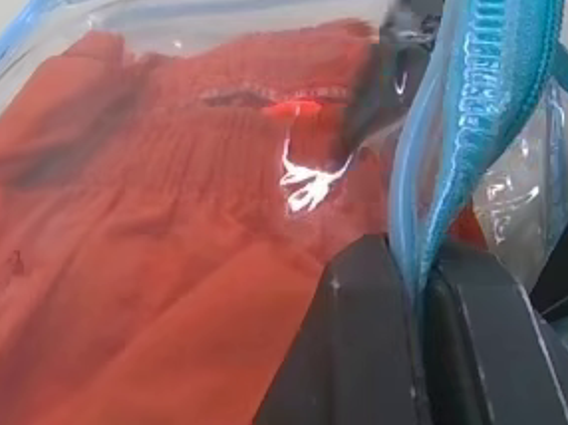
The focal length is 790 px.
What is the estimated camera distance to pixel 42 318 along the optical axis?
16.8cm

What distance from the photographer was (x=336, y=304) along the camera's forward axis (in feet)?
0.24

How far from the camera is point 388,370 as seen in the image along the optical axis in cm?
6.5

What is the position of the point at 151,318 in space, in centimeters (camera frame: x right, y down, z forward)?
(-2.7, 2.2, 16.1)

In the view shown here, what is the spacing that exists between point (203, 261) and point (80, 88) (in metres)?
0.09

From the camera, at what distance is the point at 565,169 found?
198 millimetres

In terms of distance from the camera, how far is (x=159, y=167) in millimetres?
184

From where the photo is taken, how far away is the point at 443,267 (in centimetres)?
7.9

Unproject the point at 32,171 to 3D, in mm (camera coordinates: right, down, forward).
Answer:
(-64, -11, 204)

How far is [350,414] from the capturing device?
0.201ft

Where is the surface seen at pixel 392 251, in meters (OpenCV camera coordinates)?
(0.012, 0.004, 0.086)

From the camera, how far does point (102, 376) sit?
0.16m

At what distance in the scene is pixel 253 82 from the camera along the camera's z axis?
0.19m
